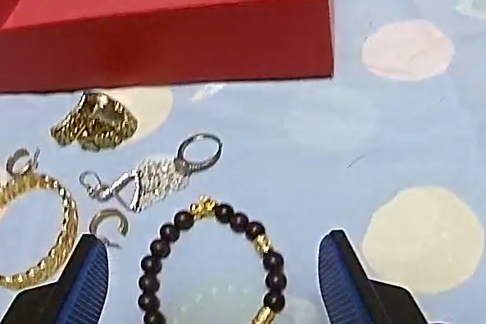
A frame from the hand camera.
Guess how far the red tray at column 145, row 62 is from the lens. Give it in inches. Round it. The range from the camera to the red tray at column 145, row 62 is 10 inches.
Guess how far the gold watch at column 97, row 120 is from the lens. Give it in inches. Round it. The range from the camera to the gold watch at column 97, row 120 is 10 inches.
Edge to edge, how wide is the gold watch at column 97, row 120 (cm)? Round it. In reality, the gold watch at column 97, row 120 is 3 centimeters wide.
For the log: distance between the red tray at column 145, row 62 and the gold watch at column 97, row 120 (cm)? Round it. The estimated distance from the gold watch at column 97, row 120 to the red tray at column 145, row 62 is 4 centimeters.
